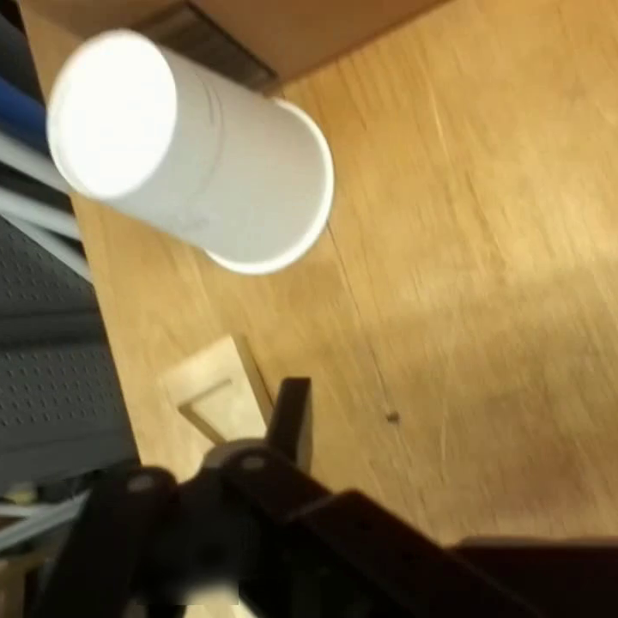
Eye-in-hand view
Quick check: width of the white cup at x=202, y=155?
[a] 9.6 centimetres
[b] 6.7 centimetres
[b] 6.7 centimetres
